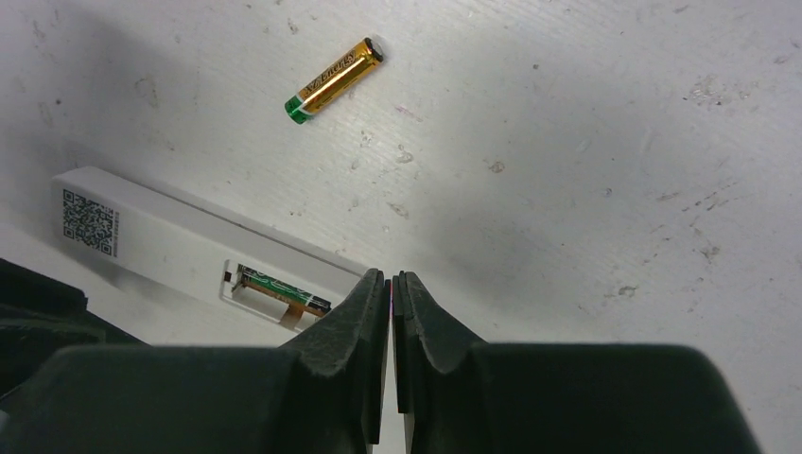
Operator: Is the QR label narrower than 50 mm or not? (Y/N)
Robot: Y
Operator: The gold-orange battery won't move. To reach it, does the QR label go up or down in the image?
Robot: up
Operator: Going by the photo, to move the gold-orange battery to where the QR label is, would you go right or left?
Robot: left
